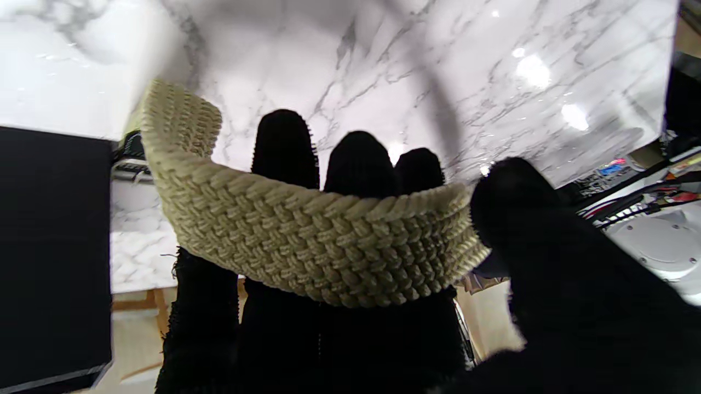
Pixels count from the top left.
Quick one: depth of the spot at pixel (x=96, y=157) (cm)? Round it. approx. 20 centimeters
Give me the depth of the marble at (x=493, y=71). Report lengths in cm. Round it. approx. 27 centimeters
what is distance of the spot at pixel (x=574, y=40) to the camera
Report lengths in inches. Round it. approx. 10 inches
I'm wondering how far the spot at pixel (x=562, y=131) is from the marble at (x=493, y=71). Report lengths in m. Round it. approx. 0.26 meters
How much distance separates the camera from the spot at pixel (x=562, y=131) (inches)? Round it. approx. 17 inches
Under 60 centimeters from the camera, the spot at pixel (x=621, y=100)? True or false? true
